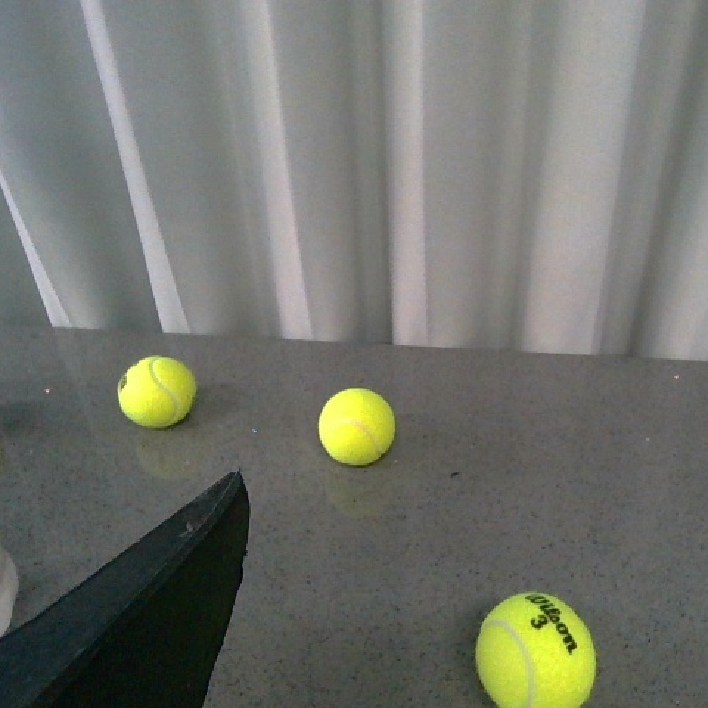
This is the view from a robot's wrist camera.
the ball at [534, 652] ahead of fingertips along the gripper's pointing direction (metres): 0.119
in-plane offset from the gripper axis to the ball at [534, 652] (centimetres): 4.5 to the right / 22.6 down
